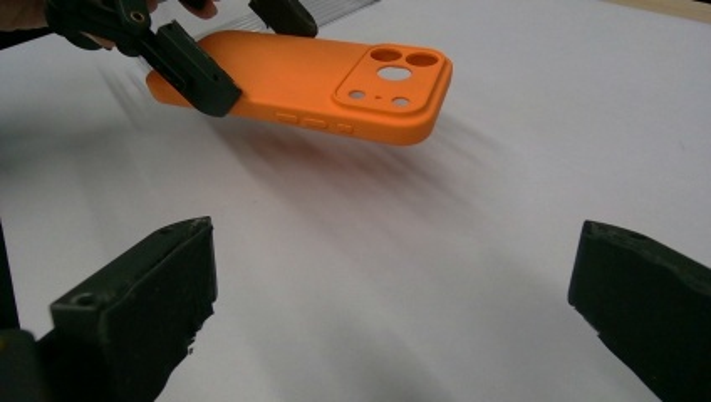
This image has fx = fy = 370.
the case at column 336, row 79 z-depth (m) ... 0.18
the surface at column 604, row 257 depth (m) ... 0.08
